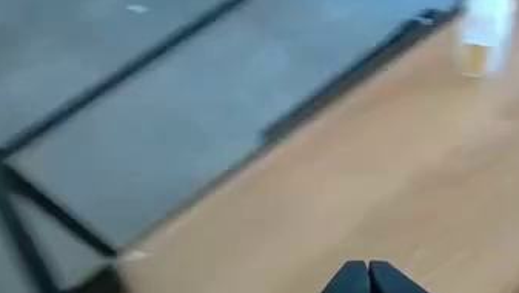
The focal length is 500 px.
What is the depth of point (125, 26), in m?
1.895
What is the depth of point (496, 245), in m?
0.327
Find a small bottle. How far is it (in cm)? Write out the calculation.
Location: (487, 23)
Opposite edges: (459, 26), (510, 36)
Size in pixels = √((510 - 459)² + (36 - 26)²) = 52 px
Physical size ≈ 4.0 cm
Depth = focal length · physical size / size in pixels = 500 · 4.0 / 52 = 38.5 cm
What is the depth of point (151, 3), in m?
1.947
